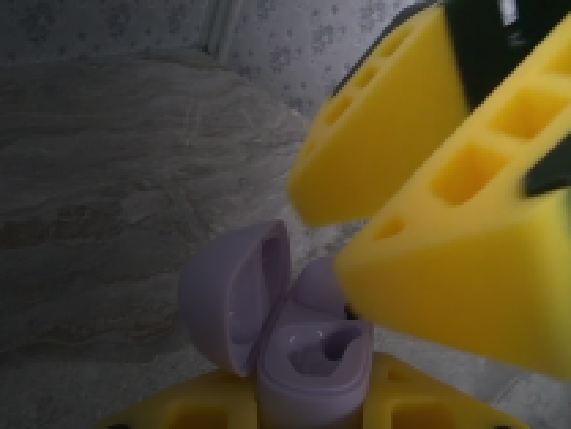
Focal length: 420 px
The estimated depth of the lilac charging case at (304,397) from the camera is sixty-five millimetres.
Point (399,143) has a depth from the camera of one hundred thirteen millimetres.
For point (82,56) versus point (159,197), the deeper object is point (82,56).
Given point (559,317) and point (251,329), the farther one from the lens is point (251,329).
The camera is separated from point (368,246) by sixty-eight millimetres.
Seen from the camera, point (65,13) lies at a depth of five hundred seventeen millimetres.
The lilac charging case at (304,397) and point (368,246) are twenty-six millimetres apart.
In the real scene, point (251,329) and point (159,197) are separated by three hundred thirty-seven millimetres, point to point.
